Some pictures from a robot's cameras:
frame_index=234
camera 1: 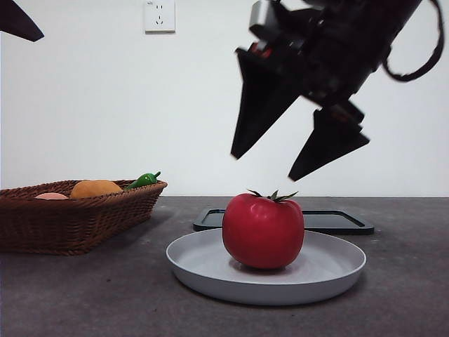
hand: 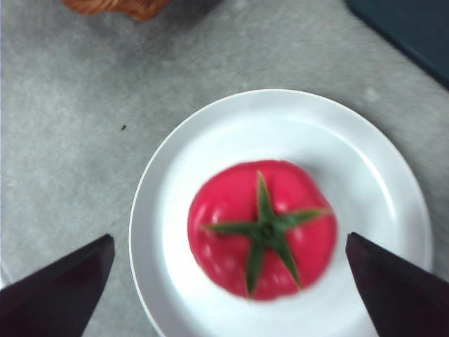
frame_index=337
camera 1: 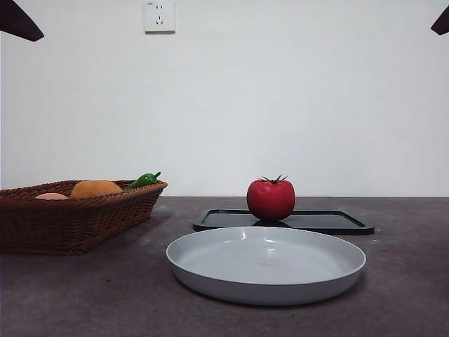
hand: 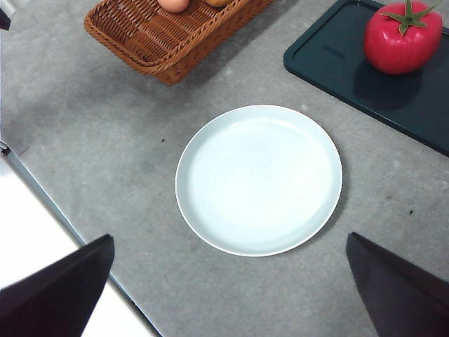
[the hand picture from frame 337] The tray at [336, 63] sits 416 mm from the camera.
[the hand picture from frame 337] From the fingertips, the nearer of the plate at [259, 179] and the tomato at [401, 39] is the plate.
